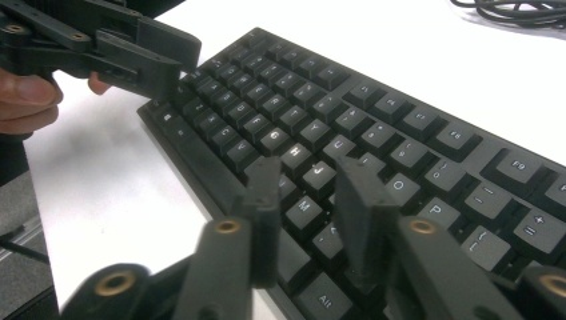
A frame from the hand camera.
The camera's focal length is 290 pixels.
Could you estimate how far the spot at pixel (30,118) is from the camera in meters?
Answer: 0.19
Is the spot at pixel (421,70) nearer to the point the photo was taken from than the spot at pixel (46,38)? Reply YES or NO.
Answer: NO
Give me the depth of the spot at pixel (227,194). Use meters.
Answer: 0.16
